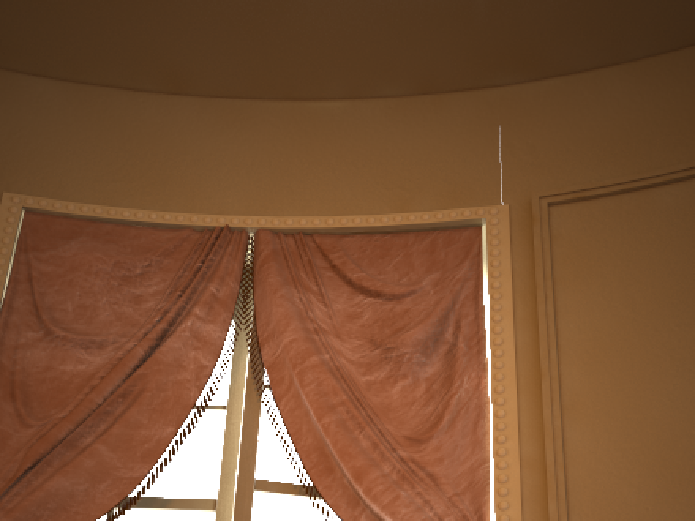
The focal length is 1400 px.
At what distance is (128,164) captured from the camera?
164 inches

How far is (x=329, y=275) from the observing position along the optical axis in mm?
3931

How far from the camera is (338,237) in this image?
13.2ft

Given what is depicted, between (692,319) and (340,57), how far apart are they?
4.48ft

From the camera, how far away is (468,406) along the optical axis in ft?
11.6

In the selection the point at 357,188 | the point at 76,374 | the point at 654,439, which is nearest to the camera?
the point at 654,439

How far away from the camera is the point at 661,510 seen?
3206 mm

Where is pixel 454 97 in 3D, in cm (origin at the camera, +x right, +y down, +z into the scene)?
(32, -49, 432)

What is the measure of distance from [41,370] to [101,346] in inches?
6.6

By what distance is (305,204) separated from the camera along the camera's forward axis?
4085 mm

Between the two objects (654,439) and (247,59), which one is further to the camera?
(247,59)

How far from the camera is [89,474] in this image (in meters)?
3.41

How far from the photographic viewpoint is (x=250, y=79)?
4332mm

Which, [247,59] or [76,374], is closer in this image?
[76,374]

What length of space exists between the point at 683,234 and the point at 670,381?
476mm

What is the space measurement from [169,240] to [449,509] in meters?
1.18

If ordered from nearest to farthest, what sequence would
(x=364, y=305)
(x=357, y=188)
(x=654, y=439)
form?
(x=654, y=439) → (x=364, y=305) → (x=357, y=188)

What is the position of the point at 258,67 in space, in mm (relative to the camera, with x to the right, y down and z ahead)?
(-267, -572, 4294)

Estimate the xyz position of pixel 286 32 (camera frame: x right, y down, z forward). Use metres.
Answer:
(-0.18, -0.66, 4.20)

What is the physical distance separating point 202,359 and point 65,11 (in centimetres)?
116

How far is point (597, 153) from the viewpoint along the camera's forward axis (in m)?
4.02

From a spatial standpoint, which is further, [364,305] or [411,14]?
[411,14]

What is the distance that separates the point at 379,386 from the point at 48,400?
853mm
